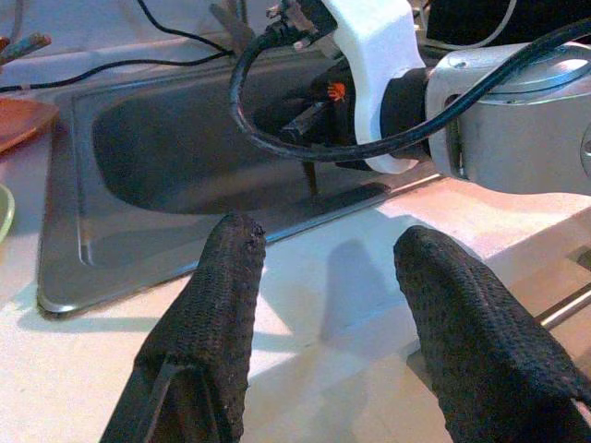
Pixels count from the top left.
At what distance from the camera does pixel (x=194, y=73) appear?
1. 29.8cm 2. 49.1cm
2
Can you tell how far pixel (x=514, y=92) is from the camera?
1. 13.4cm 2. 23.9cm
1
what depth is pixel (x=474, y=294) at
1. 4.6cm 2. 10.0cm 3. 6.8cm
3
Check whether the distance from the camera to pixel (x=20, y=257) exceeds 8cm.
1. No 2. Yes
2
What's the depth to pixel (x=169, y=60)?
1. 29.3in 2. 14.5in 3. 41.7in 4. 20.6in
4
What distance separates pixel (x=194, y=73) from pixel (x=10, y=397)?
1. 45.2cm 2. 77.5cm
1
